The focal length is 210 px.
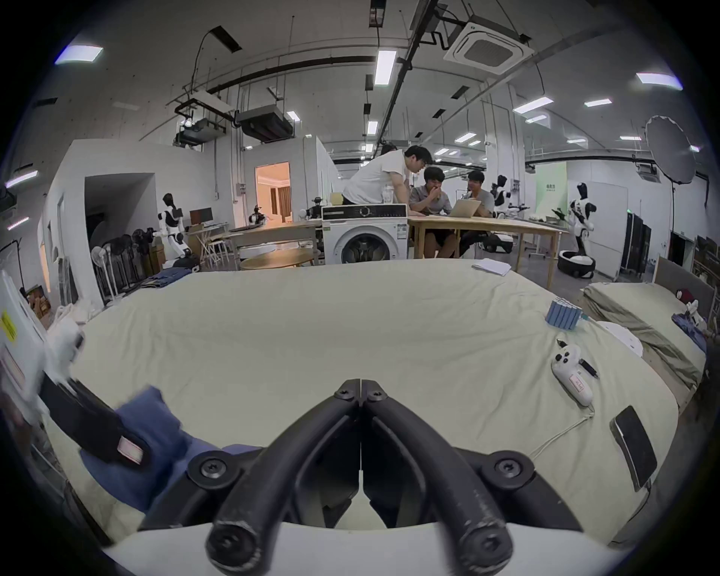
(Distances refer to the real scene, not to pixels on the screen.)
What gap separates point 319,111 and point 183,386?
8.995m

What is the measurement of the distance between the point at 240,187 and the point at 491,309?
21.974 feet

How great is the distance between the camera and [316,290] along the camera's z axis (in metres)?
0.683

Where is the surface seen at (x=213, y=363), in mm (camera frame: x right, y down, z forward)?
(-288, 147, 339)

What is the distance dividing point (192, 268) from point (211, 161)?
3.741 metres

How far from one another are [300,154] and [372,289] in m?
6.151

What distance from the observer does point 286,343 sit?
0.412 meters

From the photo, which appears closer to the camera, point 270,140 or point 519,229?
point 519,229

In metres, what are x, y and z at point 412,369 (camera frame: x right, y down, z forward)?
(0.088, 0.136, 0.331)

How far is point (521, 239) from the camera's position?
2.027m

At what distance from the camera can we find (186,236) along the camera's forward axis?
3.535 metres

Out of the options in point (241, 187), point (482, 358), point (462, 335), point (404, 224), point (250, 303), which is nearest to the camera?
point (482, 358)

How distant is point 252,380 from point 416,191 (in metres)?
2.235

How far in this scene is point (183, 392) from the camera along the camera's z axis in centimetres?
25.6

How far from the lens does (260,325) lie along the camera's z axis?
47.8cm

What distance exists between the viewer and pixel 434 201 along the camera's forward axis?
2.034 metres

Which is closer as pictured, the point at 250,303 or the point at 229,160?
the point at 250,303

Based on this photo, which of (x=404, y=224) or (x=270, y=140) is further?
(x=270, y=140)

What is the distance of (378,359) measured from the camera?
36.2cm

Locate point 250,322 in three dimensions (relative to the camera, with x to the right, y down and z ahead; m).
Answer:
(-0.278, 0.087, 0.491)

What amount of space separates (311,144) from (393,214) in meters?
5.427

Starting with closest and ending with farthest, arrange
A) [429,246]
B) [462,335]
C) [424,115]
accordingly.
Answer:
[462,335], [429,246], [424,115]

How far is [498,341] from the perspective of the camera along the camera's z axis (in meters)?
0.371
